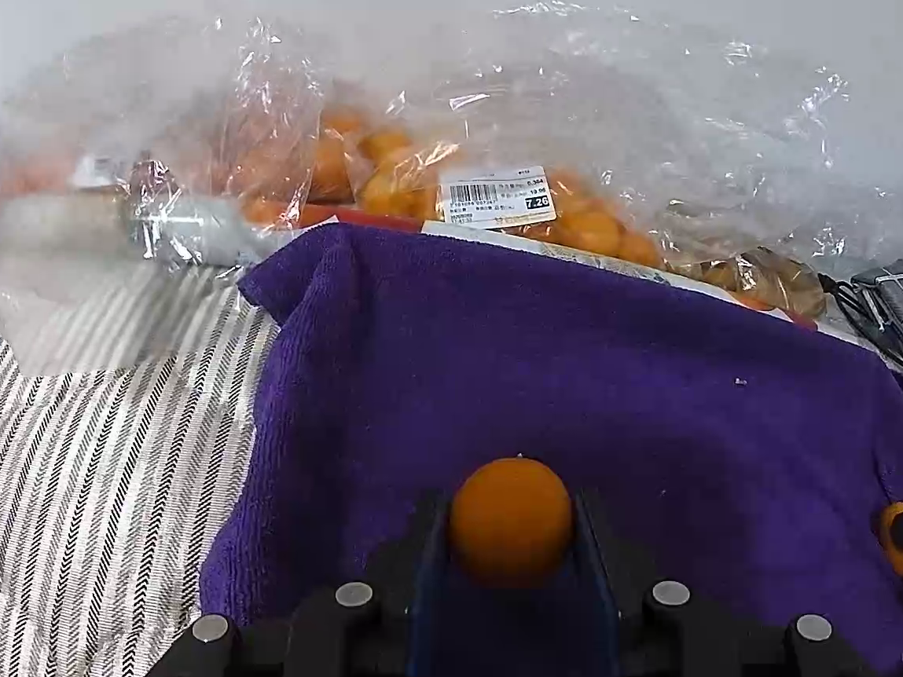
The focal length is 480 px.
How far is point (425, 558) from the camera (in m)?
0.089
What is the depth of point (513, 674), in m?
0.117
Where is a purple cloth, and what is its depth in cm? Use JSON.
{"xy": [746, 445], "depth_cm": 20.5}
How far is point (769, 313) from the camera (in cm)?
23.2
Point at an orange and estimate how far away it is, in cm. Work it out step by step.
Pixel: (511, 513)
Opposite edges: (510, 458), (510, 586)
Span in the image = 586 − 458 = 128 px
Physical span ≈ 3.0 cm
Depth = focal length × physical span / span in the image = 480 × 3.0 / 128 = 11.2 cm
